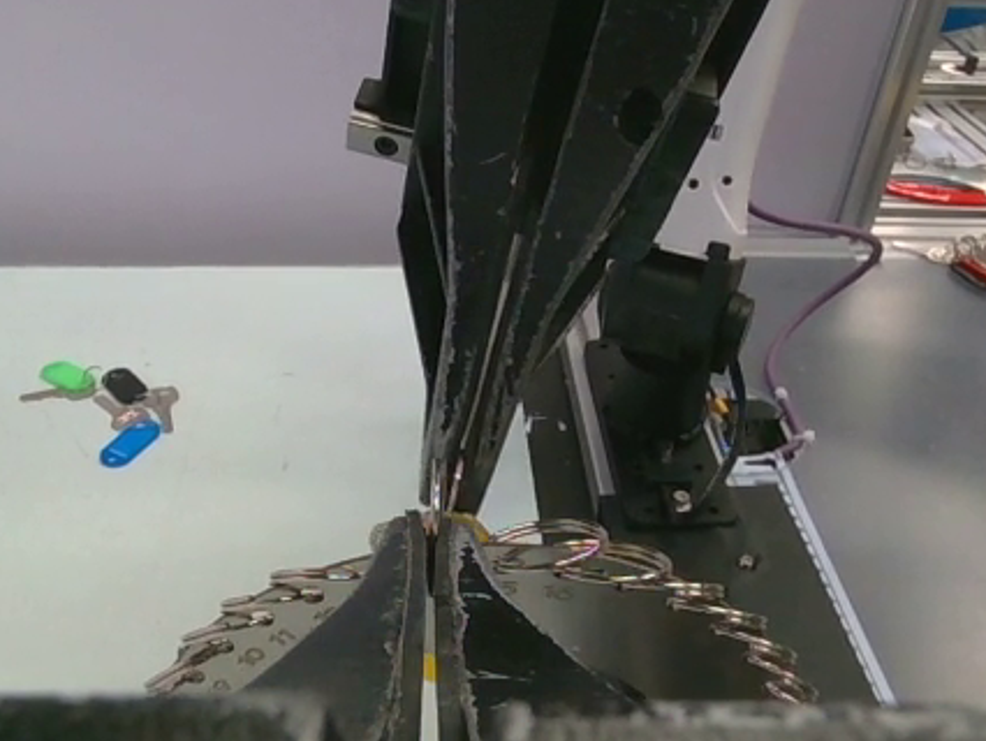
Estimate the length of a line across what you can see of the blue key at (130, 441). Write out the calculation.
Real size ≈ 4.5 cm
Opposite edges: (106, 464), (154, 421)
Size in the image = √((154 − 106)² + (464 − 421)²) = 64 px
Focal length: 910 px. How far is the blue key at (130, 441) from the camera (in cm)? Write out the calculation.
Distance from the camera = focal length × real size ÷ size in the image = 910 × 4.5 ÷ 64 = 64.0 cm
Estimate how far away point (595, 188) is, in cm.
15.9
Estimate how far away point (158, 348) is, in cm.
71.2
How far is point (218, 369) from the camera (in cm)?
69.0
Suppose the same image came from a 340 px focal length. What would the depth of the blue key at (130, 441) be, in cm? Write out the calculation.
Distance from the camera = focal length × real size ÷ size in the image = 340 × 4.5 ÷ 64 = 23.9 cm
